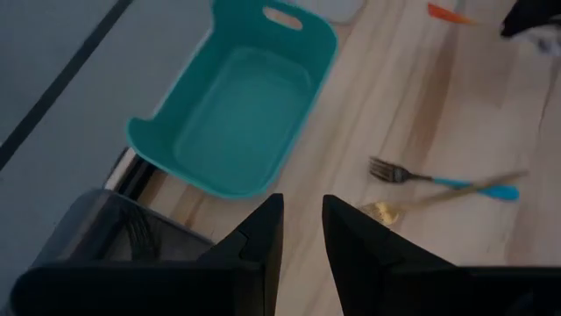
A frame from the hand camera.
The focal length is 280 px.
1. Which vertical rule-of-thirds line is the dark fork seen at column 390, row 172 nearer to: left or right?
right
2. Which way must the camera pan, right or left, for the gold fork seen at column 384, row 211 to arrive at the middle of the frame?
right
